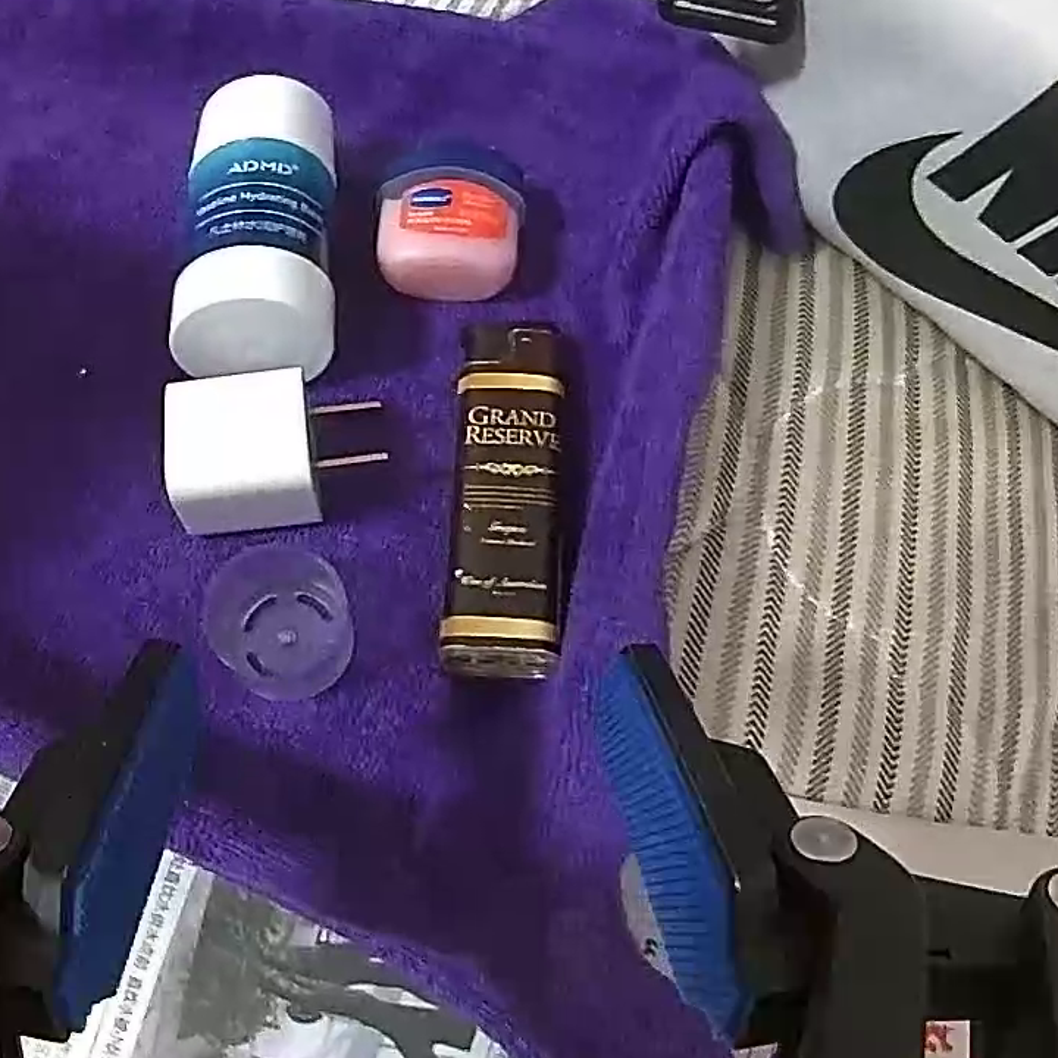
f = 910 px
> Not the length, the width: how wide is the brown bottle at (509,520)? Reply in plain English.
It measures about 0.8 in.
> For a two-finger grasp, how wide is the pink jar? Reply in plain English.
roughly 1.3 in
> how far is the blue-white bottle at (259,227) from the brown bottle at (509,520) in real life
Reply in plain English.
The distance is about 3.2 in.
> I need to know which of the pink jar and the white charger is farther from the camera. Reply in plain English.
The pink jar is farther.
